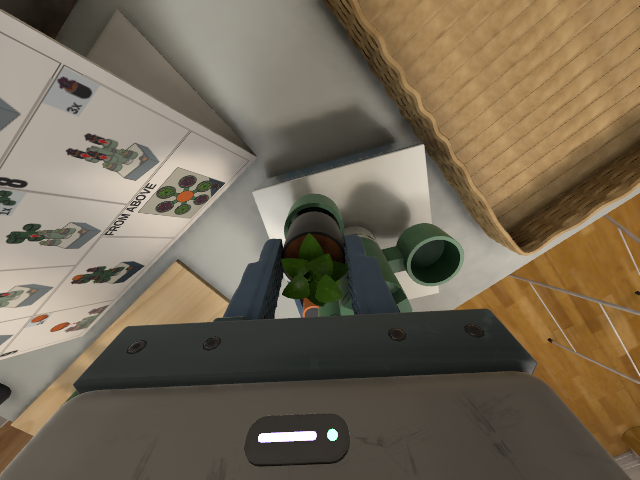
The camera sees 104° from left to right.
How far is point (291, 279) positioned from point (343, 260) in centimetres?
3.3

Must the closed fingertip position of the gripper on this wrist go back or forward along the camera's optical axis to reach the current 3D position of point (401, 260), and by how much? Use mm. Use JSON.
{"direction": "forward", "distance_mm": 54}

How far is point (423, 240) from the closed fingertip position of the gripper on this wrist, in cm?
9.5

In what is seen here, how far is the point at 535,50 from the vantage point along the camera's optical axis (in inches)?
10.66

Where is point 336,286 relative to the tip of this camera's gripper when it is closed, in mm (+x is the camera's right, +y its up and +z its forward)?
(12, -17, -37)

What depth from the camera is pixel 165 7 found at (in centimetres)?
25.8

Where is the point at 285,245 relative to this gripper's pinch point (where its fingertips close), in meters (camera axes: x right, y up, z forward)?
(-0.016, 0.003, -0.017)

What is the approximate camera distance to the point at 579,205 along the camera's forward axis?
302 mm

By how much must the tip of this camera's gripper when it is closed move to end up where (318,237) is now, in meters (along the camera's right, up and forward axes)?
(0.003, 0.008, -0.019)

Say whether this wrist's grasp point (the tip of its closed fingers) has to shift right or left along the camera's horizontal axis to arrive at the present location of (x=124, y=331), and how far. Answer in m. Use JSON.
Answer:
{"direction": "left", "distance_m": 0.054}

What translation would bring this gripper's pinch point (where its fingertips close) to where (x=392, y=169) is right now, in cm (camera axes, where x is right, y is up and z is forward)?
(7.4, 7.5, 8.1)

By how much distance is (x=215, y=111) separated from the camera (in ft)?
0.967

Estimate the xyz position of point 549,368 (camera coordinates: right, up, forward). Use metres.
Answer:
(1.411, -0.790, 1.550)

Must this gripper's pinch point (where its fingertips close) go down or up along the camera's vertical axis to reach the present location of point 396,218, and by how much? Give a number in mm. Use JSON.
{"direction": "up", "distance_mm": 29}

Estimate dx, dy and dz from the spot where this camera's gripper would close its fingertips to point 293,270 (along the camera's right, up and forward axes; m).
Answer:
(-0.010, -0.010, -0.029)

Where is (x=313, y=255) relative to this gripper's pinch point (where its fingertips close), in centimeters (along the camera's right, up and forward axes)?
(0.0, -0.2, -2.4)

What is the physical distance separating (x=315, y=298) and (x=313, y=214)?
0.061m

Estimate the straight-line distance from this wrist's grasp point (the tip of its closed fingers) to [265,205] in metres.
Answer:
0.114

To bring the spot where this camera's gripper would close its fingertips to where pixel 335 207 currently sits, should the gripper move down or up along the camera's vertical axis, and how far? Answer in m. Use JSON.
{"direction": "up", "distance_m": 0.033}
